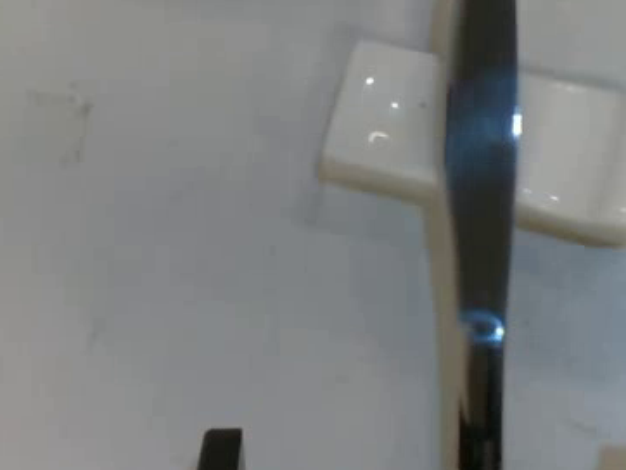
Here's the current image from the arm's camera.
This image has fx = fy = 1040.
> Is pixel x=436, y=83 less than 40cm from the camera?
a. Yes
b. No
a.
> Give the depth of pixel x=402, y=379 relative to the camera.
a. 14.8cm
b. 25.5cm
b.
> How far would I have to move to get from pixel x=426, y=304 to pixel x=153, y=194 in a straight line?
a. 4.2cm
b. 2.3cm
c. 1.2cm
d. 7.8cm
d.
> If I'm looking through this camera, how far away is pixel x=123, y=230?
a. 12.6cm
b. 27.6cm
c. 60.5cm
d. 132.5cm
b.
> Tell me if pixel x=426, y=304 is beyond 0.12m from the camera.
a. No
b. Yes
b.
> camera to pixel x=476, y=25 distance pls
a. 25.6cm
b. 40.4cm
a.
